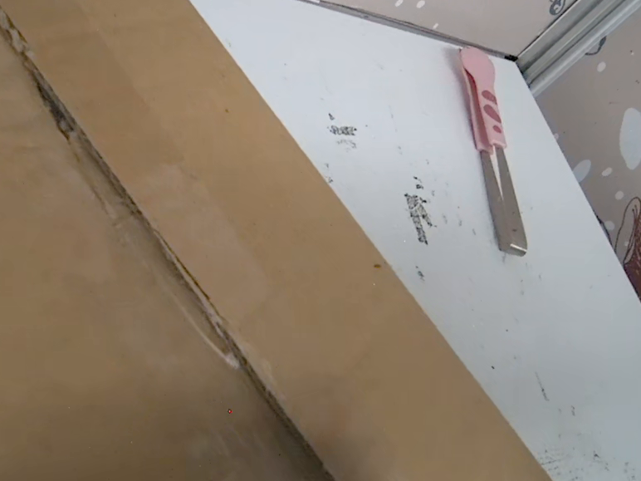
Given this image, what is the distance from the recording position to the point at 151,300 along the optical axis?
4.84 inches

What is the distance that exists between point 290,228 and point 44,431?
0.278 ft

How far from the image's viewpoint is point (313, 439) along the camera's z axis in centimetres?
13.0

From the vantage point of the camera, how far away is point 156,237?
132mm

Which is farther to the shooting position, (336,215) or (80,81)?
(336,215)

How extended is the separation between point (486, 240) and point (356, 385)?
1.334ft

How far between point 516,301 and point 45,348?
46.0cm

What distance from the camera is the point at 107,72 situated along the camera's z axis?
0.489 ft

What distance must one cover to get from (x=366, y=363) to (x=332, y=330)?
0.041ft

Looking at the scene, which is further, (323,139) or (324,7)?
(324,7)

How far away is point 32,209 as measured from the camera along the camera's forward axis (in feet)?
0.385

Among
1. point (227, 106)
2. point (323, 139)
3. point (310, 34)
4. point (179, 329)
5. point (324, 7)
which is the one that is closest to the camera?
point (179, 329)

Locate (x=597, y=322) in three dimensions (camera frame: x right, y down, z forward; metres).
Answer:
(0.251, 0.074, 0.565)

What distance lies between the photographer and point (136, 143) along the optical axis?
14.3 cm

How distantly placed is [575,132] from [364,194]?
0.434 meters

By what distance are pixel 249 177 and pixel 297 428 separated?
0.223 ft

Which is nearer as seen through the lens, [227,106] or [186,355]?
[186,355]

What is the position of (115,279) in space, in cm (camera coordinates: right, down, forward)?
(-4.7, 0.8, 12.0)

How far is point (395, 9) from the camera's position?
66.2 centimetres

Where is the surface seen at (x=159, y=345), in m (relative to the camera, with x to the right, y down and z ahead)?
(-0.036, 0.022, 0.119)

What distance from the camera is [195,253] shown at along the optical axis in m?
0.136

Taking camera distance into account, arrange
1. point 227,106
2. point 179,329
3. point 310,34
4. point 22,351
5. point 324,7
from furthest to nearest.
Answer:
point 324,7 > point 310,34 > point 227,106 > point 179,329 > point 22,351

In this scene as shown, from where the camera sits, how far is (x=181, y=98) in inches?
6.34
